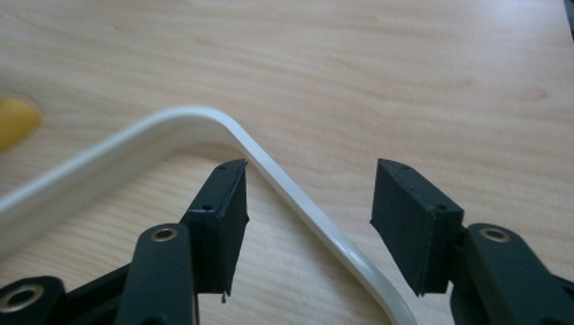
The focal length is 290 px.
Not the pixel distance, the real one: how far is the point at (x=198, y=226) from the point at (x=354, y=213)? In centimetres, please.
10.0 cm
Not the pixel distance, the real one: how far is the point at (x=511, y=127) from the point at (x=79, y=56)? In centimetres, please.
33.2 cm
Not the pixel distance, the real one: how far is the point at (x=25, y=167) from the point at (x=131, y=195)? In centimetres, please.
8.5 cm
